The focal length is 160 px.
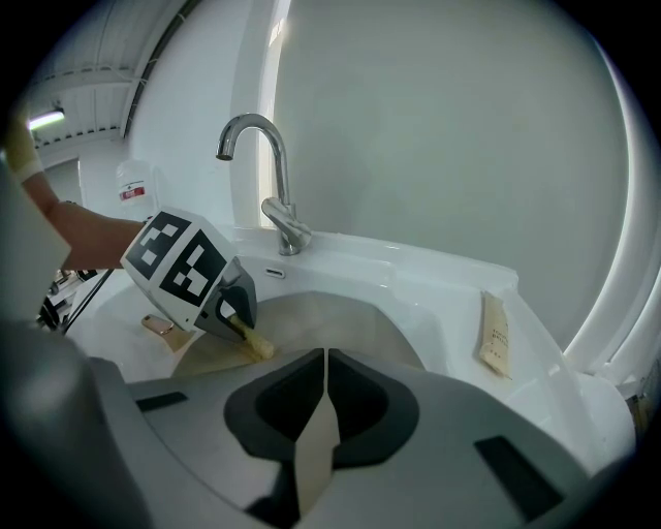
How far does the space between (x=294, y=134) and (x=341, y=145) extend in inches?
6.49

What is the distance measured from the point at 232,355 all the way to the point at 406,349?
0.259 m

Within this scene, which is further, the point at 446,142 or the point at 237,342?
the point at 446,142

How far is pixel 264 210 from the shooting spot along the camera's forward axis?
0.211 meters

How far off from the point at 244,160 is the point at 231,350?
52.3 centimetres

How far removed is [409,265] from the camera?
28.9cm

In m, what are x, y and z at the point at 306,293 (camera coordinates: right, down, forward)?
(-0.043, 0.048, 0.281)

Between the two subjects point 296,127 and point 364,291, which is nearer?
point 364,291

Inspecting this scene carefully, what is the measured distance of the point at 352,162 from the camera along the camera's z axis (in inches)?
15.00

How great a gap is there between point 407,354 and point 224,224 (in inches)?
22.70

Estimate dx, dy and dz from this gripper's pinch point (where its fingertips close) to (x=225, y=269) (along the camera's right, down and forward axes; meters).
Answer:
(-0.094, -0.052, 0.029)

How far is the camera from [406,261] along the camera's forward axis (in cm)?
29.1

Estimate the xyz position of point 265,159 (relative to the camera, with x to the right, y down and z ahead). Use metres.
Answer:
(-0.223, -0.380, 0.460)

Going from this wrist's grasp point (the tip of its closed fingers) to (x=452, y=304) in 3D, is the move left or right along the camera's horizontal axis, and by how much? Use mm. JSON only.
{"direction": "right", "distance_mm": 212}

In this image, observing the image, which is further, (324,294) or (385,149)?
(385,149)

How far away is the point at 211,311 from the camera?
0.509ft

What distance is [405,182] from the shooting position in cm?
35.4

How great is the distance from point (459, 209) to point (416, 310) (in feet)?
1.054

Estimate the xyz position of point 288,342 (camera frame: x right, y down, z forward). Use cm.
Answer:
(-7.7, 14.0, 27.1)

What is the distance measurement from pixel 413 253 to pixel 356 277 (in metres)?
0.129

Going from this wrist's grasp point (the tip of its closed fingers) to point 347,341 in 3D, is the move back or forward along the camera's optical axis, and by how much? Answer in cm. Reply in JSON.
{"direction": "forward", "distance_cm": 13.4}

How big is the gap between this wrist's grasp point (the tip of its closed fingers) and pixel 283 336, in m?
0.201

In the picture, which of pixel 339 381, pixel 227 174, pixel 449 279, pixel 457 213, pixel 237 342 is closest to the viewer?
pixel 339 381

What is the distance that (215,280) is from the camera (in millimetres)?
125

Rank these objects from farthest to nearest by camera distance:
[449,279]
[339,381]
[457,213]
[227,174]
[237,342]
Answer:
1. [227,174]
2. [457,213]
3. [449,279]
4. [237,342]
5. [339,381]

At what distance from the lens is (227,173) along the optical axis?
37.4cm

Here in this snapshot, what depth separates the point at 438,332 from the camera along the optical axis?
0.560 ft
